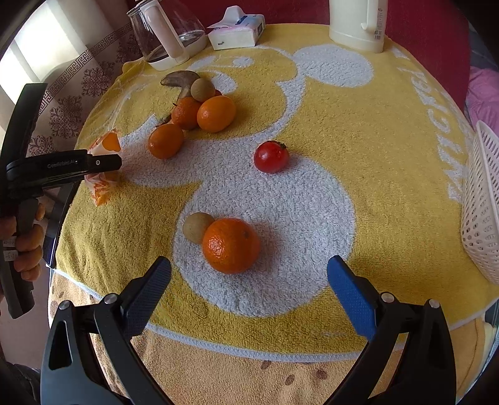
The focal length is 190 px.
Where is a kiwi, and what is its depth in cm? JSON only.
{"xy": [196, 226], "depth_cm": 14.0}
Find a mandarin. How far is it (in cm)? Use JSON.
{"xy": [231, 245], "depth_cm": 11.7}
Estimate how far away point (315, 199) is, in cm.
15.1
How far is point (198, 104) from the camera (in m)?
0.190
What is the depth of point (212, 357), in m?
0.115
